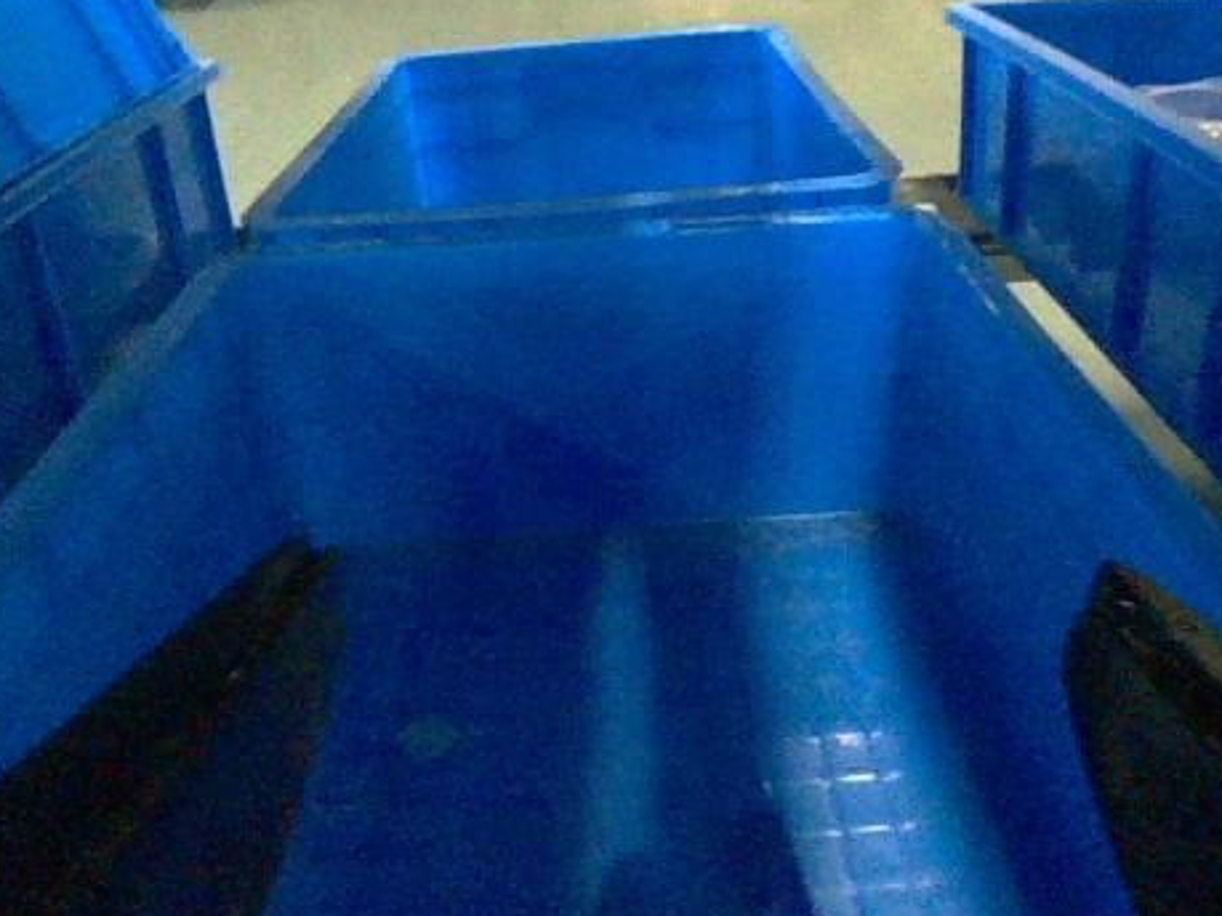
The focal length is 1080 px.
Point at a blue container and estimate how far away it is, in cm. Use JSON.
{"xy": [557, 115], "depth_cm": 88.0}
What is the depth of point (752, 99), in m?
0.85
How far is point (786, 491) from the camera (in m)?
0.52
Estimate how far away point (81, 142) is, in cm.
65.6
